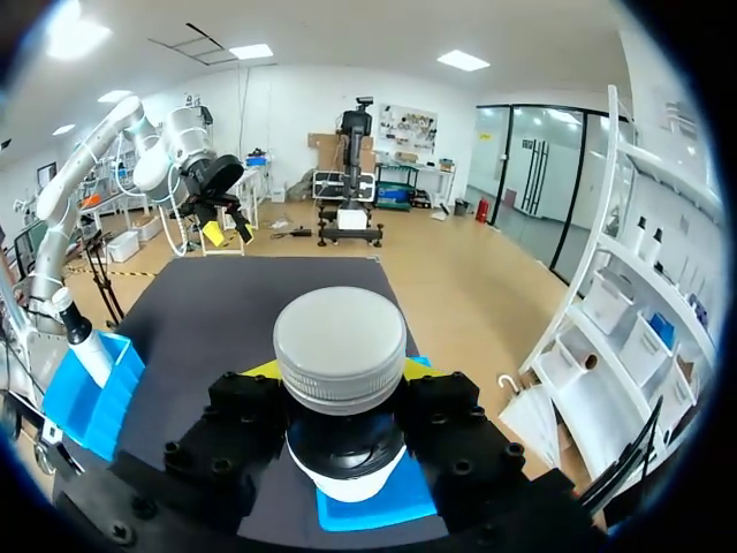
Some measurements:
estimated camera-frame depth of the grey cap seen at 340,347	0.062 meters.
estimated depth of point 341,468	0.076 meters.
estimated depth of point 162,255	2.025 meters.
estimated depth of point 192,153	0.359 meters.
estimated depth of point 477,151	4.023 meters.
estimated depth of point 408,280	2.127 meters.
